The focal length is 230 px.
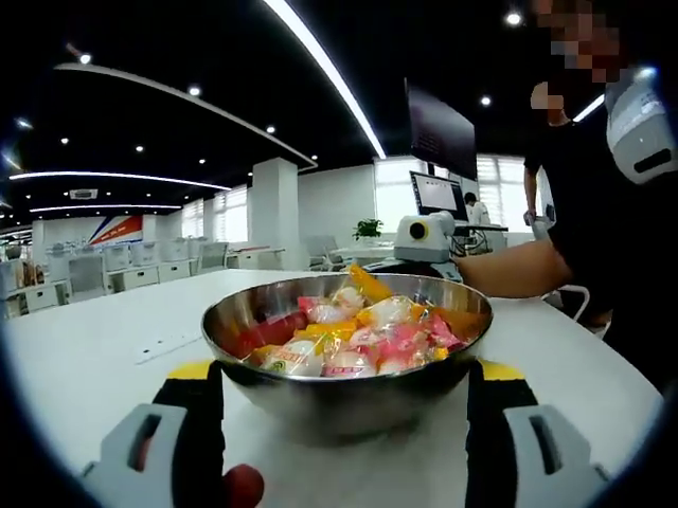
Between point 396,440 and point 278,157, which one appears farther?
point 278,157

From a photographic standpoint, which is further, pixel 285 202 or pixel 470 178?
pixel 285 202

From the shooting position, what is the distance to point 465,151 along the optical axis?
37.95 inches

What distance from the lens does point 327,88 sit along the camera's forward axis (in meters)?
2.322

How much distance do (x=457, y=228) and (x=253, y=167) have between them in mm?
4585

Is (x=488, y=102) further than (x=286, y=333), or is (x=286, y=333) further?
(x=488, y=102)

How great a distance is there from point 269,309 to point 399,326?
0.119m

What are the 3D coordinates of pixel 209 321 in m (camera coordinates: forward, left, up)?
(0.119, 0.087, -0.040)

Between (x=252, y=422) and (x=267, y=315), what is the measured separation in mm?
99

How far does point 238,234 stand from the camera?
5244mm

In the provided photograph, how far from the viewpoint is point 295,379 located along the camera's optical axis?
0.204 feet

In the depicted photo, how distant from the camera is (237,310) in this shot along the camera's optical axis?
6.52 inches

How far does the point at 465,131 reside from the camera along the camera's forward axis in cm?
95.1

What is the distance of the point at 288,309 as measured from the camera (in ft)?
0.693

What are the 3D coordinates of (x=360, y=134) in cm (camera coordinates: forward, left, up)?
(371.3, -27.3, 229.7)

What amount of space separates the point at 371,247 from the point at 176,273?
215.5 cm

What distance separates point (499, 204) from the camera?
395.6cm

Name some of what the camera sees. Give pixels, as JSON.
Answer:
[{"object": "bowl", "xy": [346, 349]}]
